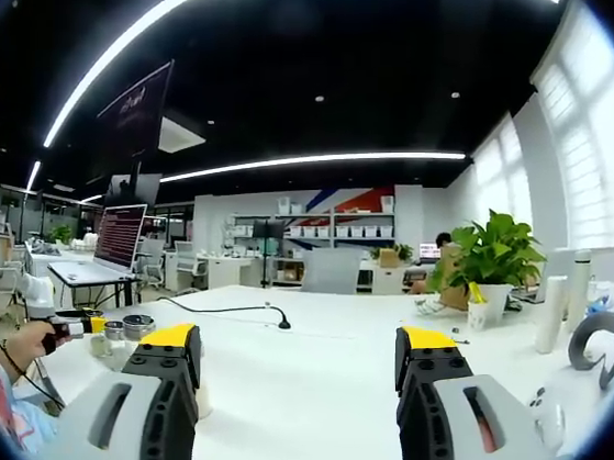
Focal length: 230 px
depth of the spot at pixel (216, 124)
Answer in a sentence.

From where the picture was taken, the spot at pixel (216, 124) is about 2.83 m away.

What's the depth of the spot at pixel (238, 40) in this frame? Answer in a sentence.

From the viewpoint of this photo, the spot at pixel (238, 40) is 1.43 m away.

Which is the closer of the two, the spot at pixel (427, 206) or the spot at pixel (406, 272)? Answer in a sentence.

Of the spot at pixel (427, 206) and the spot at pixel (406, 272), the shallower in depth is the spot at pixel (406, 272).

